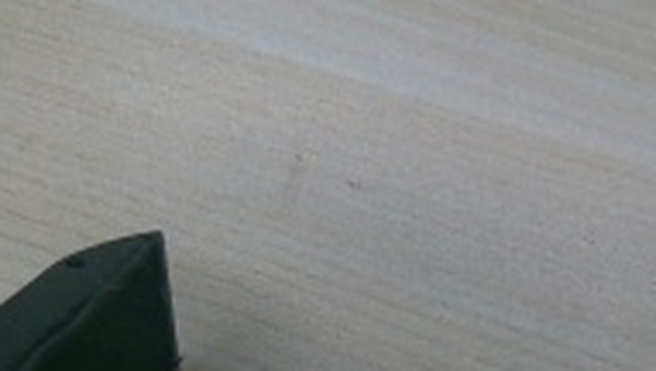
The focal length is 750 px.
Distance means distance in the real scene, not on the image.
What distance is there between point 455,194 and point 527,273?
1.7 centimeters
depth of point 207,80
13.1 centimeters
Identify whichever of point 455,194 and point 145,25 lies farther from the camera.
point 145,25
